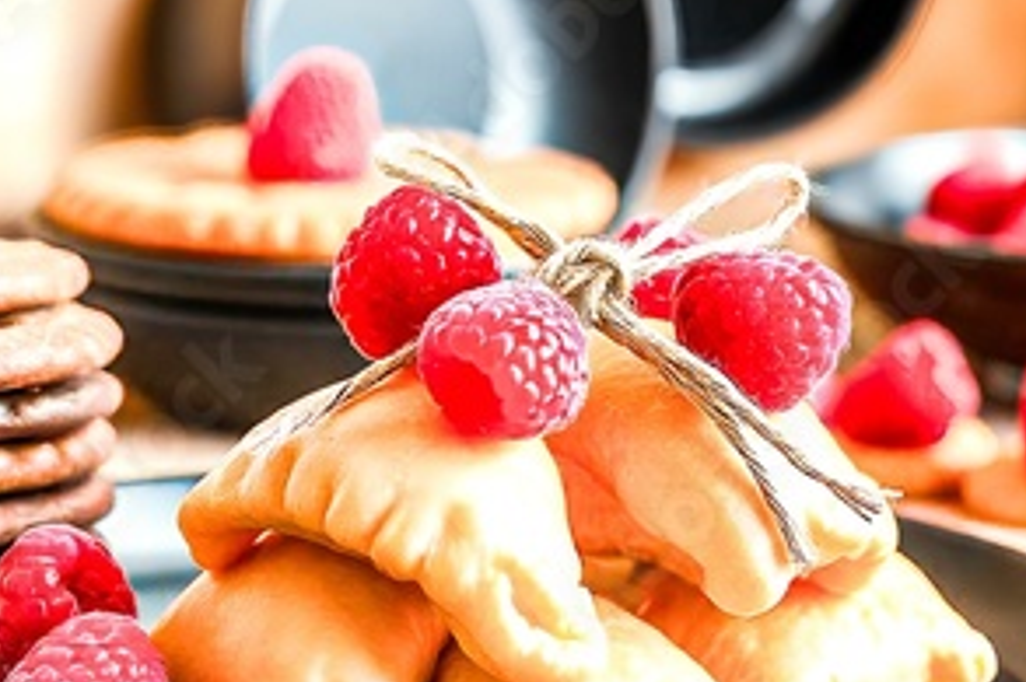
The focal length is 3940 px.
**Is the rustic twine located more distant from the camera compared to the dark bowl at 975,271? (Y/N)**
N

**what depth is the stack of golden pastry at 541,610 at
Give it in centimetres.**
44.0 centimeters

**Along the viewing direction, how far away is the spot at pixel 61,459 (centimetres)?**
49.5 centimeters

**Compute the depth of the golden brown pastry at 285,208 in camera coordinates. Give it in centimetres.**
64.7 centimeters

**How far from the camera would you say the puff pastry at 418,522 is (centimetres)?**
44.0 centimeters

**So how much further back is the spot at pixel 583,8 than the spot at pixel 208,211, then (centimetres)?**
13.3 centimeters

